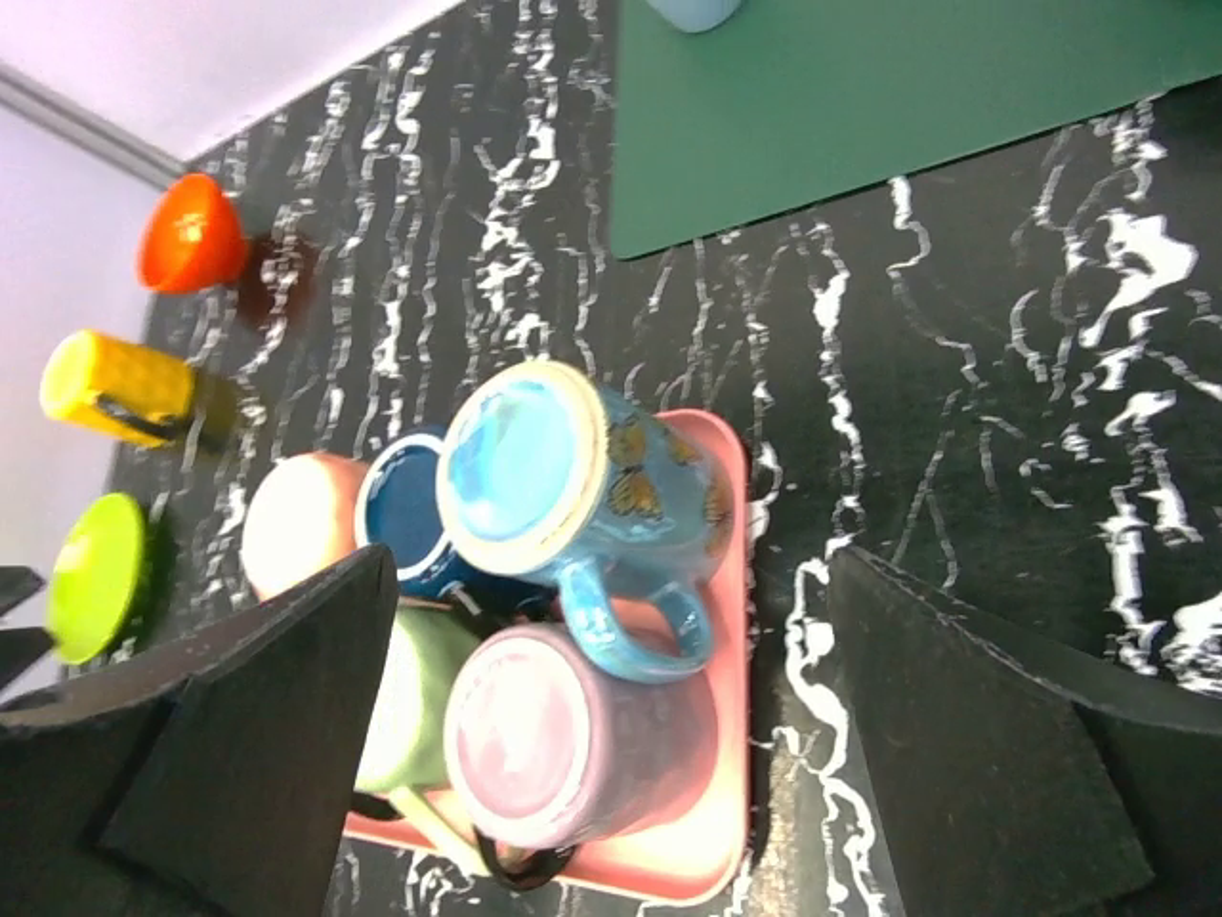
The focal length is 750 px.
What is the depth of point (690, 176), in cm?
42.2
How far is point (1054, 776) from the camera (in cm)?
7.2
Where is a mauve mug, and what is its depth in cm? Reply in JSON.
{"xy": [554, 736], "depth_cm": 27.3}
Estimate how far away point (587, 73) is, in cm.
49.7
